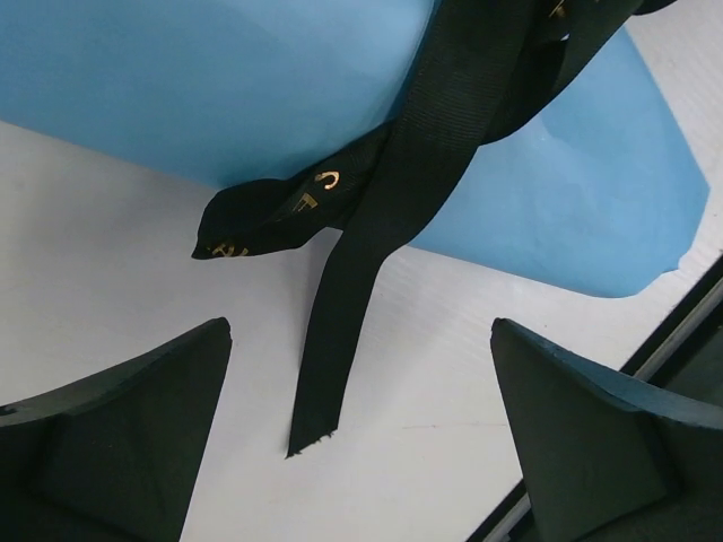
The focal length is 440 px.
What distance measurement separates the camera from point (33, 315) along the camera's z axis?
179 millimetres

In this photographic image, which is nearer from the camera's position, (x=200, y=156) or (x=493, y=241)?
(x=200, y=156)

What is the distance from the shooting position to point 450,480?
26.5 centimetres

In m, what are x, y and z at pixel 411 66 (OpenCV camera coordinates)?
(0.012, -0.054, 0.113)

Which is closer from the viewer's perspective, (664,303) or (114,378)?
(114,378)

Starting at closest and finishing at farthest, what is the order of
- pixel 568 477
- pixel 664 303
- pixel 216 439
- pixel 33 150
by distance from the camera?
1. pixel 568 477
2. pixel 33 150
3. pixel 216 439
4. pixel 664 303

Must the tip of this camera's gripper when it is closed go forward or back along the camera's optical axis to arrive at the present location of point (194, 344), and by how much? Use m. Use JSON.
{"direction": "back", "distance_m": 0.030}

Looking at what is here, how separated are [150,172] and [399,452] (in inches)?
7.42

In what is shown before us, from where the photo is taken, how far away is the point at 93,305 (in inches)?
7.15

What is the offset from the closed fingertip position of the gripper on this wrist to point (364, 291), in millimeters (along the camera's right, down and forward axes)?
(2, -11, 49)

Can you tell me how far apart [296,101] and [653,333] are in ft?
0.801

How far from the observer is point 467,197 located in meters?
0.144

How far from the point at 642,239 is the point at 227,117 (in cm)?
16.2

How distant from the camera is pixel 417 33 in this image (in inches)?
4.31

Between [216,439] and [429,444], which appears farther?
[429,444]

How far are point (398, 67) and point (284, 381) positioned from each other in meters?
0.152

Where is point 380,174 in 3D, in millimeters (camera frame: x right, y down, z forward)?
(5, -30, 127)

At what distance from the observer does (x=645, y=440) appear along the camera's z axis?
68 mm

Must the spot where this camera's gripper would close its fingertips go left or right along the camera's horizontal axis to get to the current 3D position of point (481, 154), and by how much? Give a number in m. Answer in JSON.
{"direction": "right", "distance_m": 0.038}

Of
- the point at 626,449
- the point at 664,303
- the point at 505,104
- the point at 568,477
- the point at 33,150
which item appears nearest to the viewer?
the point at 626,449

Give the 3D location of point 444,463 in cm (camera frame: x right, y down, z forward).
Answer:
(4.7, 10.8, 25.8)

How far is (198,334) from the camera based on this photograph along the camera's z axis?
0.406 ft

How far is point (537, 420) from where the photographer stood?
0.361 ft

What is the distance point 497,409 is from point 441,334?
0.065 metres

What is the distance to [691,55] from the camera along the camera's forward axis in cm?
19.0

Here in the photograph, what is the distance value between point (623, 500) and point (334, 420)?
0.170 m

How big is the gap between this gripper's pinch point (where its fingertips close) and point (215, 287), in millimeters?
74
